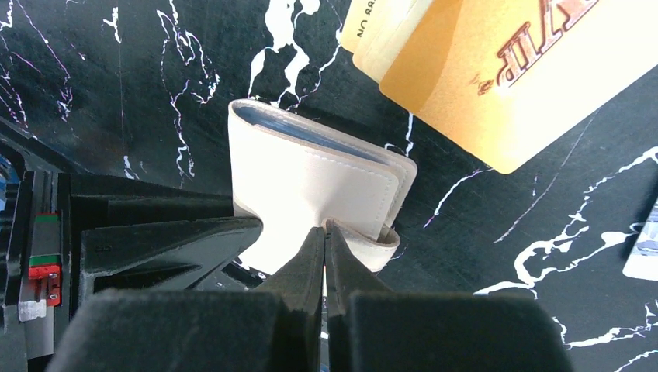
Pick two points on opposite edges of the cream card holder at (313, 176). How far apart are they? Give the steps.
Real span ~ 7.8 cm
Edges: (232, 179), (393, 219)
Span in the image = sqrt((393 - 232)**2 + (219 - 179)**2) = 166 px
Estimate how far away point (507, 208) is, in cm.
12.9
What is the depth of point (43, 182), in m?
0.145
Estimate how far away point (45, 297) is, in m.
0.108
